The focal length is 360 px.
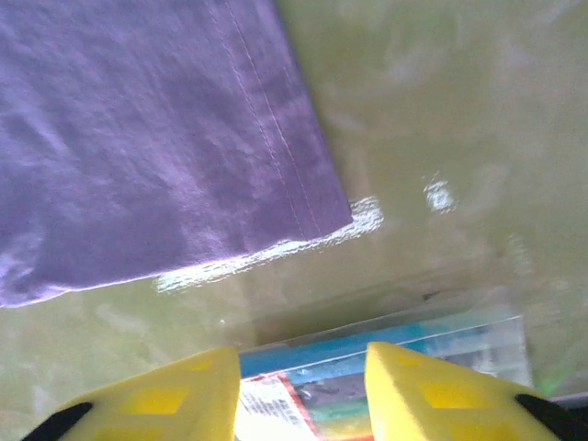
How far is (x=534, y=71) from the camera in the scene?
0.392 feet

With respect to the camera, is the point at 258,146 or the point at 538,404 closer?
the point at 538,404

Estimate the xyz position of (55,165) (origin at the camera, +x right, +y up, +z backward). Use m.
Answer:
(-0.099, 0.023, -0.146)

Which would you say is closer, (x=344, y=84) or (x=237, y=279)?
(x=344, y=84)

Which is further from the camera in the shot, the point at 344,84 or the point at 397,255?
the point at 397,255

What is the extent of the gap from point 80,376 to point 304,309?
137 millimetres

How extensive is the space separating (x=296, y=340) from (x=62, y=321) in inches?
4.78

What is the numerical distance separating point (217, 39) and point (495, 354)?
0.162 meters

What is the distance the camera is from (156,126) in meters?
0.137

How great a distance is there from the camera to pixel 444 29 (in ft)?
0.381

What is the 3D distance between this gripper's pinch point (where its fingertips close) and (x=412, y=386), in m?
0.033

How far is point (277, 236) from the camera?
153mm

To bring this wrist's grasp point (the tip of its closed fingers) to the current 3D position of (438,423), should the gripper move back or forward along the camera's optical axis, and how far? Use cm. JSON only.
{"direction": "back", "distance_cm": 3.7}

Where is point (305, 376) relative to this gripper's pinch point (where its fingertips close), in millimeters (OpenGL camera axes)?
(2, -32, -65)

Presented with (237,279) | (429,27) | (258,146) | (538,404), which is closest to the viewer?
(538,404)

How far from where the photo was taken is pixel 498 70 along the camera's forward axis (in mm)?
120

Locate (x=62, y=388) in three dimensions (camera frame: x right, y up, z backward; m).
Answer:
(-0.135, -0.096, -0.204)

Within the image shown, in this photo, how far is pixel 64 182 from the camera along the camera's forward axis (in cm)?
14.9

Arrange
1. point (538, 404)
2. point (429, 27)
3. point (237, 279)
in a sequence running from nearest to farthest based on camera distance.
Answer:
point (538, 404), point (429, 27), point (237, 279)

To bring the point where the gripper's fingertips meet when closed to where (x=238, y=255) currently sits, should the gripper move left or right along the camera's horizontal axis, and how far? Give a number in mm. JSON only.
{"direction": "left", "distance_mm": 27}

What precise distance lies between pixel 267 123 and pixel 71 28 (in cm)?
7.6

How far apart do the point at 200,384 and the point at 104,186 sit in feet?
0.362

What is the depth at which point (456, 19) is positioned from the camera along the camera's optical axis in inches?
4.52

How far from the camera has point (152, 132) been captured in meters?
0.138

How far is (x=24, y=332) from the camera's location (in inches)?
7.38

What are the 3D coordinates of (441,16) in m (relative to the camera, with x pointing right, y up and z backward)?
(0.047, 0.066, -0.115)

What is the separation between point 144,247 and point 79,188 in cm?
3.6
